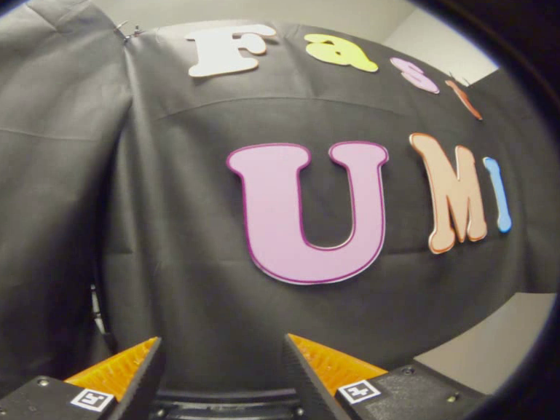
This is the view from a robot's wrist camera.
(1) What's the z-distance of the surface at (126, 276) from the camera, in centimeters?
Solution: 37.3 cm
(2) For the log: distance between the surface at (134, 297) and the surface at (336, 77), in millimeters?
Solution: 798 mm
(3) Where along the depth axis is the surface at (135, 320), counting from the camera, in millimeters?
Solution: 357 mm
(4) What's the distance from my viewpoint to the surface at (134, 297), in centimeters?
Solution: 36.9 cm
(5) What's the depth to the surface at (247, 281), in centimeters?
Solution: 44.3 cm
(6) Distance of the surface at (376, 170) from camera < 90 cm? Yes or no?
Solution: yes
